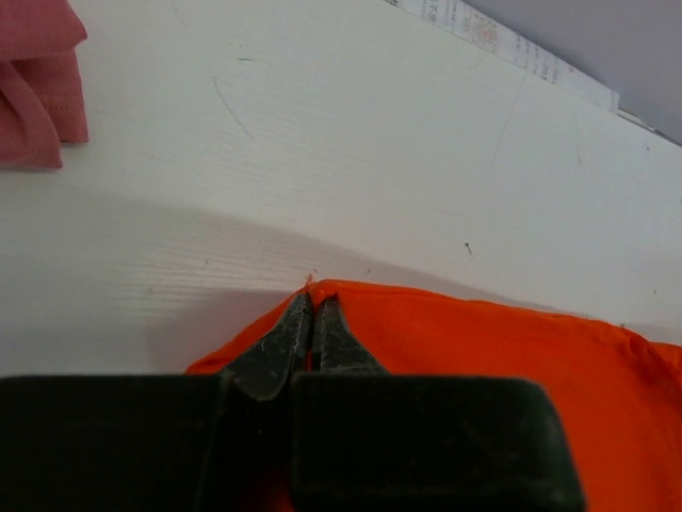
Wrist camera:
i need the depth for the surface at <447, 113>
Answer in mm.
Depth: 316mm.

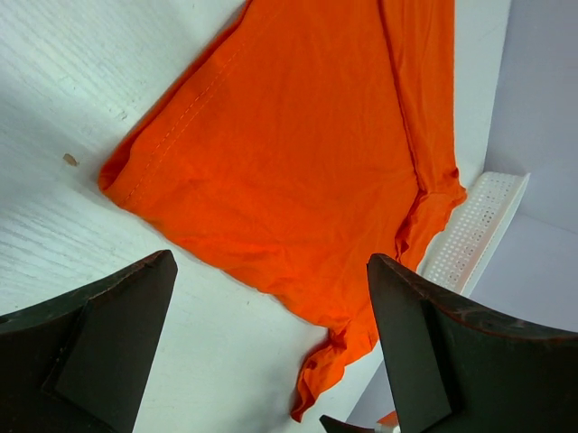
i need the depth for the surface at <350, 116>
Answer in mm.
Depth: 295mm.

